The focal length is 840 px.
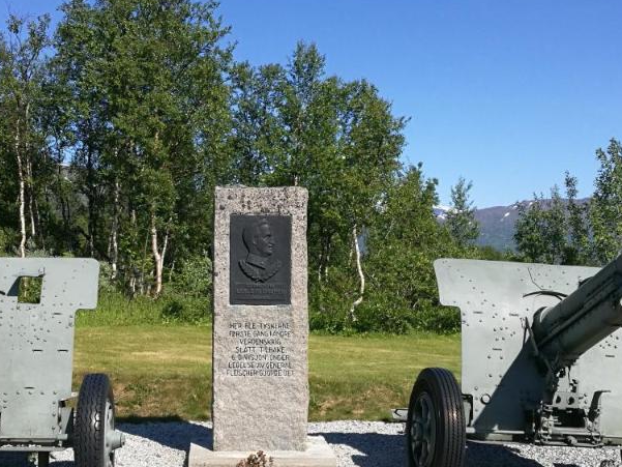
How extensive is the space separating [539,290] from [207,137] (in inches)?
849

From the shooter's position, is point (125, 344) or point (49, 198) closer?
point (125, 344)

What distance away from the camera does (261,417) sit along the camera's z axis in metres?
8.29

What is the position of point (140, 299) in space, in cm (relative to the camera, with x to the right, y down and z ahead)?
(-465, 180, 2256)

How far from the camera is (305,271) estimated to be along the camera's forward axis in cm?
833

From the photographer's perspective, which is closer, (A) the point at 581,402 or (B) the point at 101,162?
(A) the point at 581,402

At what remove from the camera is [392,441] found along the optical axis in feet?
31.6

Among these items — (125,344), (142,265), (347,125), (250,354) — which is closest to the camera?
(250,354)

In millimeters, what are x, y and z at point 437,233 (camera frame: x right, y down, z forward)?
(4464, 26, 30599)

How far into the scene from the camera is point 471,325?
7.88m

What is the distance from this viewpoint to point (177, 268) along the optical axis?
31523 millimetres

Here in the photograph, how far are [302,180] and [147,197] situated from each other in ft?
16.8

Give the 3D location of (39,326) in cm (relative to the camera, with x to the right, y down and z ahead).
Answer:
(-236, 81, 716)

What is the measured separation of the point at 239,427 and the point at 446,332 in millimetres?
12492

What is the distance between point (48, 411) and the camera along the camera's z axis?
22.3ft

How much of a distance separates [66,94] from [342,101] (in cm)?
970

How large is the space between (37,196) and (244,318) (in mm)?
28285

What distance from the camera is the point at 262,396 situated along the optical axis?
27.2 ft

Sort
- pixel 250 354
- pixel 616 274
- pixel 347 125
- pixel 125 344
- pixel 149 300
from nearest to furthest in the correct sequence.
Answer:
pixel 616 274 → pixel 250 354 → pixel 125 344 → pixel 149 300 → pixel 347 125

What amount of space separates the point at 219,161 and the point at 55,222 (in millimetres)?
11716

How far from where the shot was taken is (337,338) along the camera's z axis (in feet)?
60.1

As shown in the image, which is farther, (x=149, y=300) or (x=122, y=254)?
(x=122, y=254)

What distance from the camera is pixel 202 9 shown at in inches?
1187
